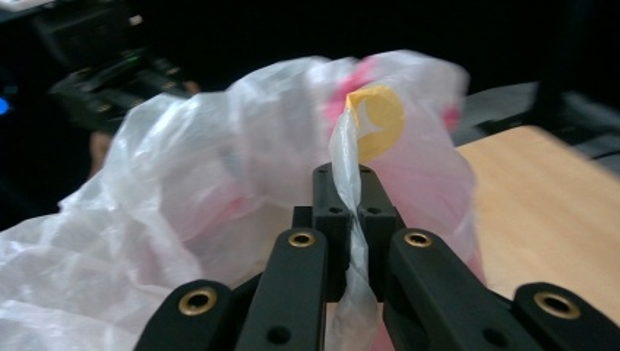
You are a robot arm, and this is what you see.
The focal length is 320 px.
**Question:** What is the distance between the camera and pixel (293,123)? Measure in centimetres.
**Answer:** about 17.3 centimetres

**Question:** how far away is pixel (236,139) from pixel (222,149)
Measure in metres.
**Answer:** about 0.009 metres

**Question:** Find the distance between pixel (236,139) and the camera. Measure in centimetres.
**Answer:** about 16.9 centimetres

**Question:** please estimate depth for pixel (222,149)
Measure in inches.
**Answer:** about 6.6 inches

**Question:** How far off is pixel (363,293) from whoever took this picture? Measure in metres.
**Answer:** about 0.084 metres

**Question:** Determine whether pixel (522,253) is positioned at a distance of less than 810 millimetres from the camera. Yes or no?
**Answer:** yes

